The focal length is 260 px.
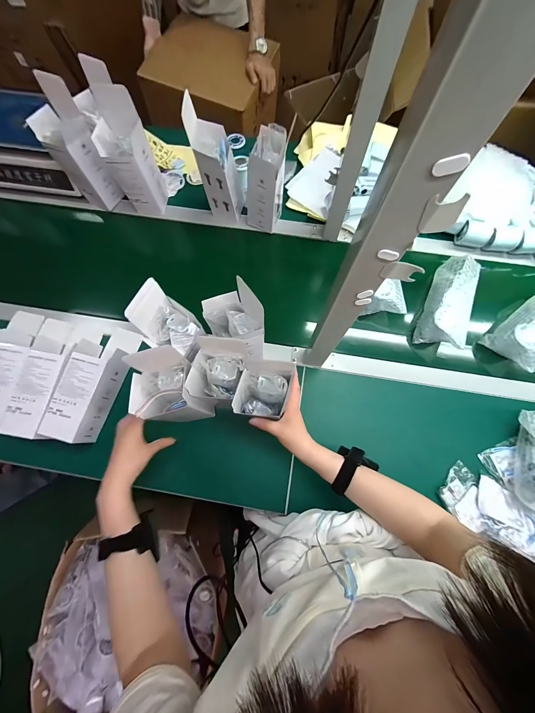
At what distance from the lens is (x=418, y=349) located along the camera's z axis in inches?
25.65

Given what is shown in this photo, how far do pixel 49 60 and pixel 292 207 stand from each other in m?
1.268

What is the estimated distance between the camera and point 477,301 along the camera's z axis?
0.831 metres

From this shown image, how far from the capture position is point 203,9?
3.007ft

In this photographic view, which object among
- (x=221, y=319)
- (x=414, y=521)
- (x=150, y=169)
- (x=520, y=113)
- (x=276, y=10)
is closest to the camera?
(x=414, y=521)

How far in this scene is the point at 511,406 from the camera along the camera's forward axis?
0.546 metres

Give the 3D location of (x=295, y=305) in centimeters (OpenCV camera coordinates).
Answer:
(9.5, -17.0, 88.8)

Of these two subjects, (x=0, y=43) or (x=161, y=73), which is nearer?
(x=161, y=73)

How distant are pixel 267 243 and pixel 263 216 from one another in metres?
0.153

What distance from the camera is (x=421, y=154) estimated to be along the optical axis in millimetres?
148

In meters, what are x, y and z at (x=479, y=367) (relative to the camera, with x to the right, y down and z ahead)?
(0.505, 0.026, 0.630)

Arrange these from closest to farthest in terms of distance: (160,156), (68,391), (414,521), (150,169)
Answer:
(414,521) → (68,391) → (150,169) → (160,156)

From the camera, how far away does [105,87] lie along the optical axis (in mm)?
510

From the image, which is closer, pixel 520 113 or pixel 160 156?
pixel 160 156

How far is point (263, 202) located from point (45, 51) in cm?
127.4

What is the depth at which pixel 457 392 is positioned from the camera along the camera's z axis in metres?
0.549

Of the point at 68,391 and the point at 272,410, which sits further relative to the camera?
the point at 68,391

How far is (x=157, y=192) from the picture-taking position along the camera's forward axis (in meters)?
0.663

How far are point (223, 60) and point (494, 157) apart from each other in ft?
3.022

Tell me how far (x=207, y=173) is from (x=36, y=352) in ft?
1.690

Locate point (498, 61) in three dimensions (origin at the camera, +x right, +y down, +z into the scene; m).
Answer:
(0.098, -0.125, 0.112)

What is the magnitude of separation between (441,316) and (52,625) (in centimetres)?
128.7

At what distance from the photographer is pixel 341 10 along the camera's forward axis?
3.874 ft
